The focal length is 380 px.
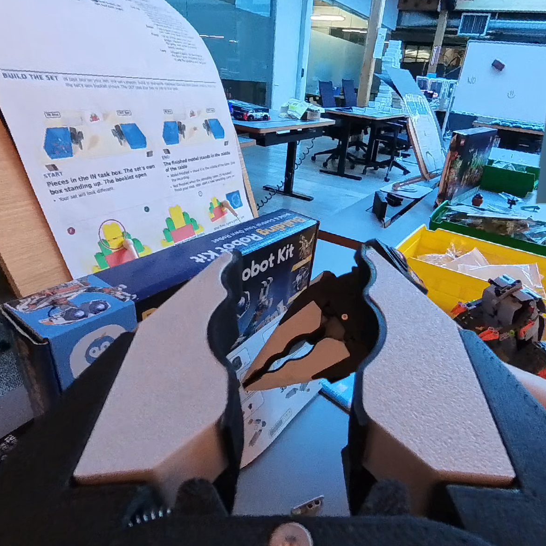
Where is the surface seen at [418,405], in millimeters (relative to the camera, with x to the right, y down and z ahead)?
(29, 26, 71)

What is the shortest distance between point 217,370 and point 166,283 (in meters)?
0.24

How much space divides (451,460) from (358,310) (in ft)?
0.92

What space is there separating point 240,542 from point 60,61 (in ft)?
1.37

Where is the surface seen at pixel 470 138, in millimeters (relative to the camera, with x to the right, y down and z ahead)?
(681, -452, 1246)

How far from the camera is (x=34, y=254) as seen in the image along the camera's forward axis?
0.33m

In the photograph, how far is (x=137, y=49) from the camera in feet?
1.39

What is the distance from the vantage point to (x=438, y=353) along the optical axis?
0.271ft

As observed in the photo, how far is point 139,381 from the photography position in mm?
81

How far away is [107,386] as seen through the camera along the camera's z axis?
81 millimetres

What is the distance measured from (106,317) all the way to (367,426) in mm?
239

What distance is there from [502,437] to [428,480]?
0.02m

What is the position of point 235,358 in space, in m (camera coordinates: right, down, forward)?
(-0.037, 0.091, 0.394)

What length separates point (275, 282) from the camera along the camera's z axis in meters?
0.43

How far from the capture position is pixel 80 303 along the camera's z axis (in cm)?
27.5

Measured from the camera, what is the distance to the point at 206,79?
49.7 centimetres

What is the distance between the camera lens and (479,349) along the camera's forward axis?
8.3cm
